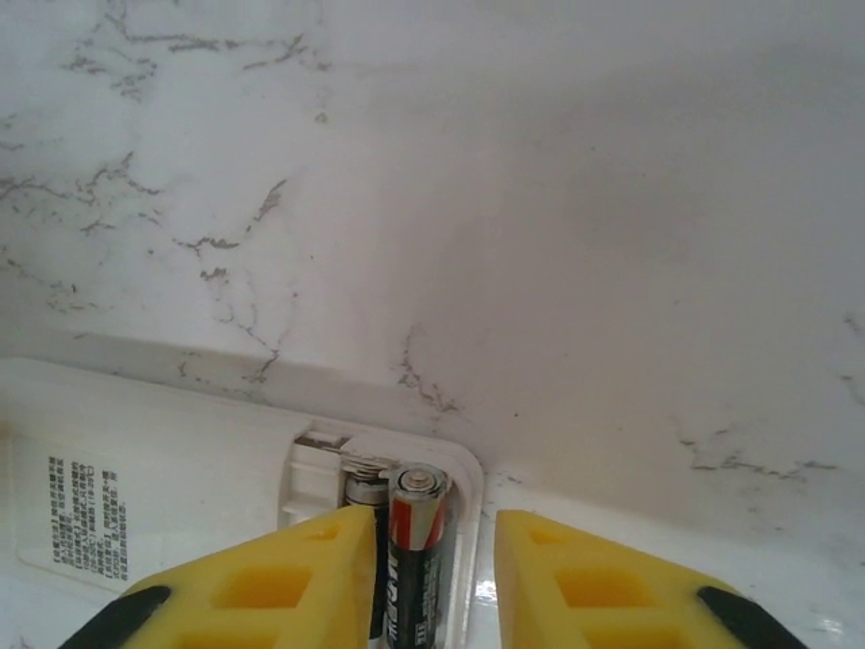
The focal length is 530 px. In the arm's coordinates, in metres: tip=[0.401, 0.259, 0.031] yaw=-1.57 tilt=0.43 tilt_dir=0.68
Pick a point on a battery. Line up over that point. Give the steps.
Battery: at (416, 542)
Going straight down, the gripper lands at: (435, 534)
Gap right in the picture ≈ -0.002 m
Gap up in the picture ≈ -0.001 m
Picture right, in the arm's axes = (cos(yaw), sin(yaw)) = (cos(-1.57), sin(-1.57)) = (0.001, -1.000)
Picture up, in the arm's axes = (-sin(yaw), cos(yaw)) = (1.000, 0.001)
Move = gap right × picture right + gap up × picture up = -0.002 × (0.001, -1.000) + (-0.001) × (1.000, 0.001) = (-0.001, 0.002) m
Target = tip + move = (0.401, 0.259) + (-0.001, 0.002) = (0.400, 0.261) m
Distance to move = √((-0.001)² + 0.002²) = 0.002 m
Lined up already (within 0.02 m)? 0.002 < 0.02, so yes
